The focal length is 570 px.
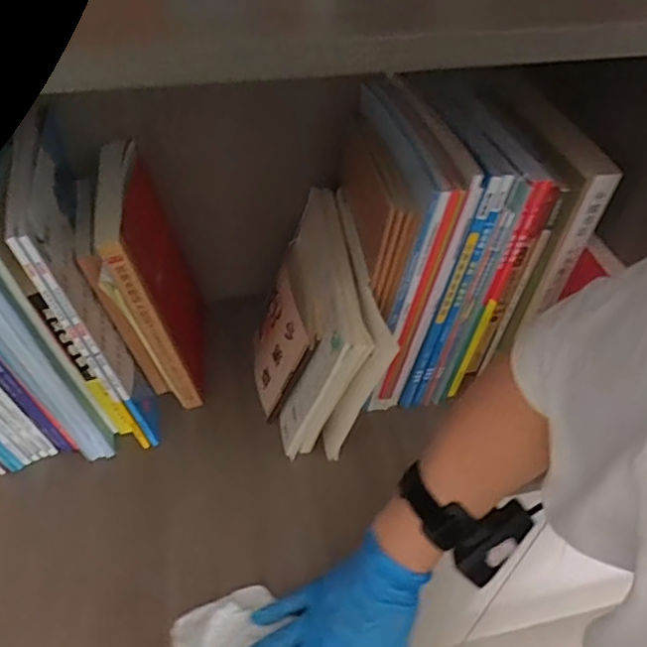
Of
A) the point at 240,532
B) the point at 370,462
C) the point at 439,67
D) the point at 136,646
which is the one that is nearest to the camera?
the point at 439,67

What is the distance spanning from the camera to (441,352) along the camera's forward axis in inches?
22.78

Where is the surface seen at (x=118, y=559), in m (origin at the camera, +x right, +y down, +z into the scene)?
(-0.186, 0.214, 0.519)

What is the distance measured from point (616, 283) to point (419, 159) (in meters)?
0.226

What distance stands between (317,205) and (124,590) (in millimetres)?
421

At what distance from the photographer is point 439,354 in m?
0.580

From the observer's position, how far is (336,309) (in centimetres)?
52.2

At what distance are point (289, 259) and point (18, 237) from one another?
0.970 feet

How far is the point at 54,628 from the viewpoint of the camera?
485mm

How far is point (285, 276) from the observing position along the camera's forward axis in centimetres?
61.9

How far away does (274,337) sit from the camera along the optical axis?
61.3 centimetres

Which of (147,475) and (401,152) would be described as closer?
(401,152)

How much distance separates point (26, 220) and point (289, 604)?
0.365 metres

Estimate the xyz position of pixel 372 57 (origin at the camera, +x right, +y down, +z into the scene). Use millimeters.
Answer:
(24, -128, 274)

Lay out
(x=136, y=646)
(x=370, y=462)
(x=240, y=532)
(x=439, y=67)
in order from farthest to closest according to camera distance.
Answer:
(x=370, y=462)
(x=240, y=532)
(x=136, y=646)
(x=439, y=67)

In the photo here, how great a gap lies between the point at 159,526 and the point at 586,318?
0.424 meters

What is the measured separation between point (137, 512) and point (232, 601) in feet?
0.434

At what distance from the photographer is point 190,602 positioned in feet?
1.618

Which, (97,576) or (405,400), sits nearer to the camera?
(97,576)

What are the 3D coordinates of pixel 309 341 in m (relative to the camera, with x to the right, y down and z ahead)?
(-0.014, 0.018, 0.548)

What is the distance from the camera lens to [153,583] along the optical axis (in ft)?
1.651

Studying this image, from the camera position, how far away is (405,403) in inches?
24.76

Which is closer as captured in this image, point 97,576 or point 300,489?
point 97,576
